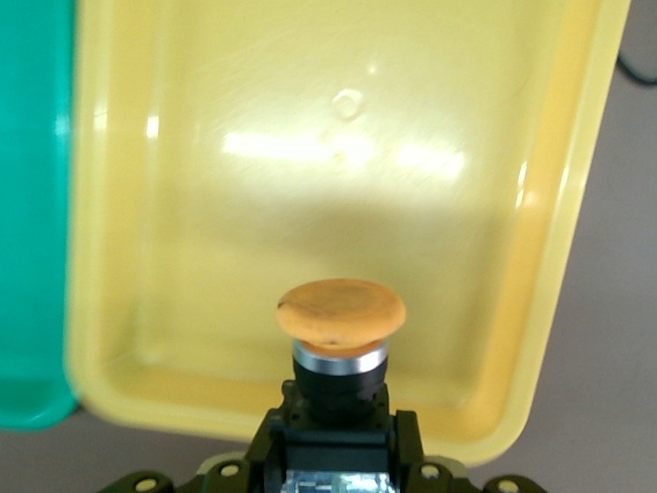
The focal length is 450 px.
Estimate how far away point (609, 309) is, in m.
0.28
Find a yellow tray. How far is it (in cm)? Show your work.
Location: (279, 141)
Endpoints: (74, 214), (572, 229)
Size in pixels = sqrt((572 - 74)^2 + (229 - 214)^2) = 498 px
Real size: about 26.7 cm
Distance from the camera = focal length * real size / size in pixels = 450 * 26.7 / 498 = 24.1 cm
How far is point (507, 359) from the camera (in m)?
0.27
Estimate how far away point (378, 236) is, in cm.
26.8
